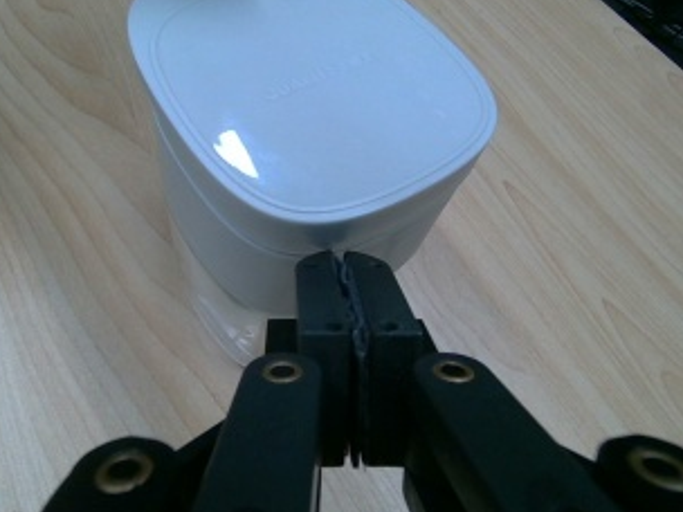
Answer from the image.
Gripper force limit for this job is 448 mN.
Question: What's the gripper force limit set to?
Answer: The gripper force limit is 448 mN.

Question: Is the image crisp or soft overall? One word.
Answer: Soft

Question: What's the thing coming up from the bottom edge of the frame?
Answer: It's a black two-jaw robot gripper with brass-coloured rings at its joints.

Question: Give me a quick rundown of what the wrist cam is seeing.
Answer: A black gripper with its jaws together is pointing at a glossy white container with rounded corners. The container sits on a light wood-grain surface, and something dark is just visible in the top right corner.

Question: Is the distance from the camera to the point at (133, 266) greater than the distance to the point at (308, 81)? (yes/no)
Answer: Yes

